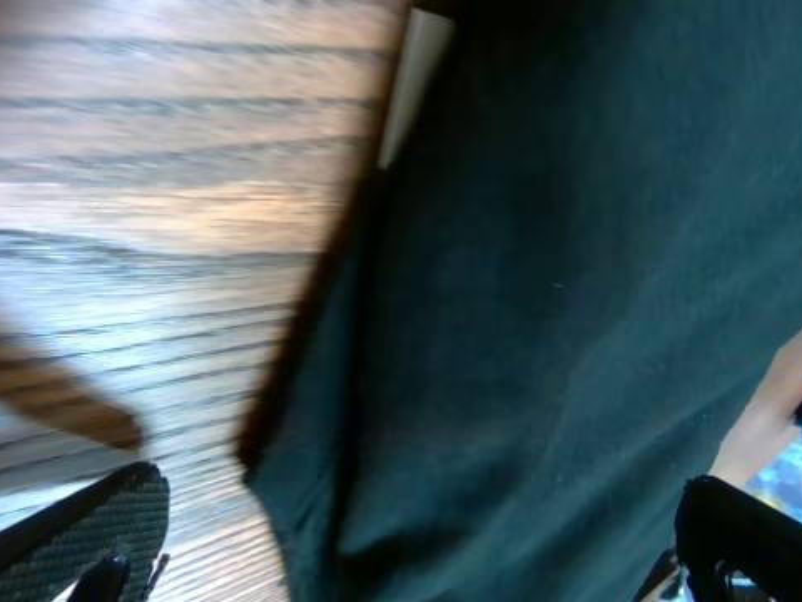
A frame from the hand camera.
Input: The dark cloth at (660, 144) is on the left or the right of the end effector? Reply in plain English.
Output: Going by the photo, right.
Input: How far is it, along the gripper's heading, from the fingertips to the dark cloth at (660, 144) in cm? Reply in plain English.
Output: Estimated 2.4cm.
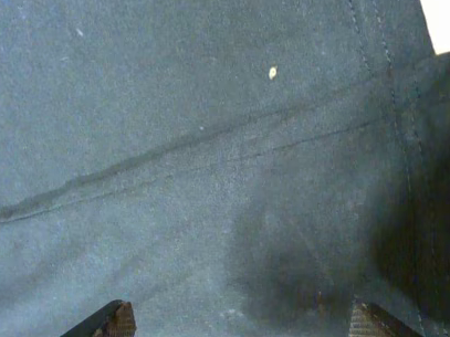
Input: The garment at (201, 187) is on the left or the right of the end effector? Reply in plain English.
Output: Going by the photo, left.
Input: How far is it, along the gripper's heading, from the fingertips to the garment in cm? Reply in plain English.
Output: Estimated 6.5cm.
